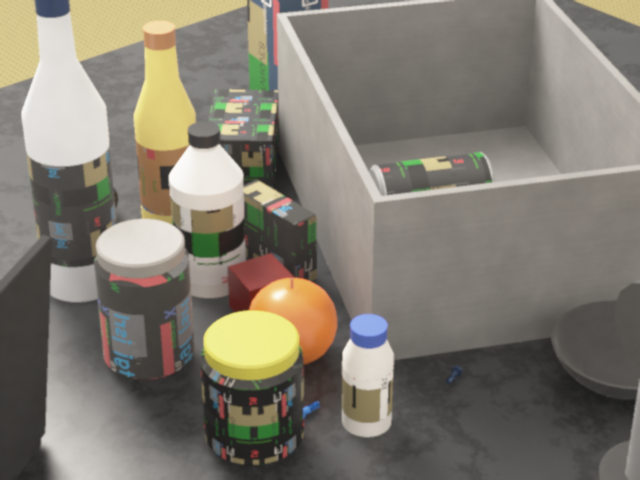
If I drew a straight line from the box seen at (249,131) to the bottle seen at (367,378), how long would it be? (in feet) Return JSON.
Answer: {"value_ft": 1.4}
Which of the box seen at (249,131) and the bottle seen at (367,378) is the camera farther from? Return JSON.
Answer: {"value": "box"}
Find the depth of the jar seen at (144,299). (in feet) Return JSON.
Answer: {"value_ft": 3.9}
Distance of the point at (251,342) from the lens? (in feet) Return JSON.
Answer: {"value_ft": 3.7}
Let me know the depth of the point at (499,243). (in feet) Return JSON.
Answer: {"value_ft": 4.0}
